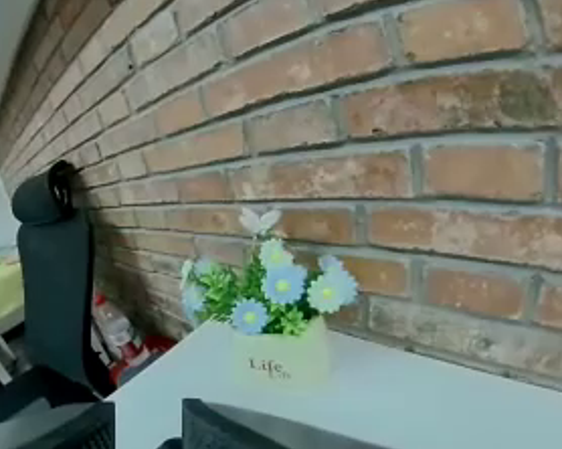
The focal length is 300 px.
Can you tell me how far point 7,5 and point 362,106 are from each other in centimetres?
65.7

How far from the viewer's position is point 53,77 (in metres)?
0.59

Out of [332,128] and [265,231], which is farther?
[265,231]

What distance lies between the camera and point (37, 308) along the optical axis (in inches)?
29.82

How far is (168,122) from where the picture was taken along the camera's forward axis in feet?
1.51

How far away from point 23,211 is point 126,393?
2.497ft

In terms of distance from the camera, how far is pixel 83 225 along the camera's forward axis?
0.64m

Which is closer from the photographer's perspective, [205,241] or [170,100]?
[170,100]

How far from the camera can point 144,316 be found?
0.87 meters

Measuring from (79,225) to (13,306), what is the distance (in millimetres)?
827

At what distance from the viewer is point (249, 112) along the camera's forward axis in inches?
15.12

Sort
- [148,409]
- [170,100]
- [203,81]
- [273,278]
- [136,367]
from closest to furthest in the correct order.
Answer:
[273,278], [148,409], [203,81], [170,100], [136,367]

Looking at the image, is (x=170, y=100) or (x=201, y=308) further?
(x=170, y=100)

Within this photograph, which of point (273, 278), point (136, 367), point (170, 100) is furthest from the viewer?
point (136, 367)

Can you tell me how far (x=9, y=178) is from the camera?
1.35 m

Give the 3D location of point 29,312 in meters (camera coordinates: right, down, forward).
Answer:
(-0.857, 0.312, 0.790)

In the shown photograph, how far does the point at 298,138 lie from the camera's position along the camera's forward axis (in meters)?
0.37

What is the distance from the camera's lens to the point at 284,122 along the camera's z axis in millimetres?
366

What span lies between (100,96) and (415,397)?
2.324 ft

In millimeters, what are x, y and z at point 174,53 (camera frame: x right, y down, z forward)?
(-132, -248, 394)

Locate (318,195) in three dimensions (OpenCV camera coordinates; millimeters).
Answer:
(44, -34, 384)

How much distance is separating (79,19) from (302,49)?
0.46m

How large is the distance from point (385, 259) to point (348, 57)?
214 mm
